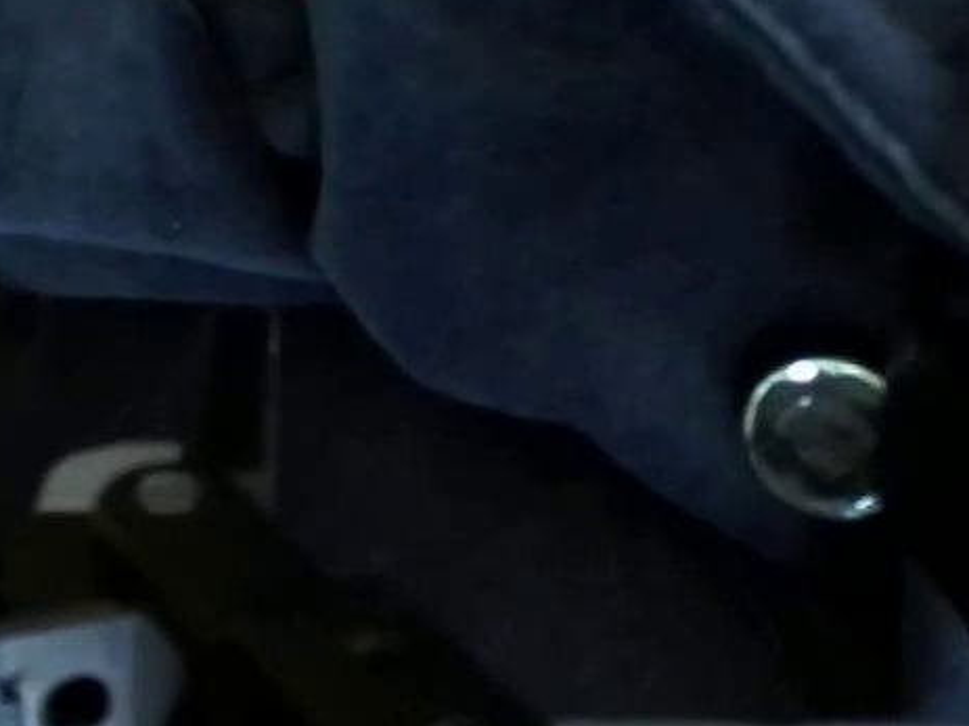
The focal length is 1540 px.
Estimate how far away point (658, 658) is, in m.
0.19
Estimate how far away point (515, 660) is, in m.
0.19
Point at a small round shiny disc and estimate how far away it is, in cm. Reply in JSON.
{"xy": [817, 440], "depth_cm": 17.6}
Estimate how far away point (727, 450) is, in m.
0.18
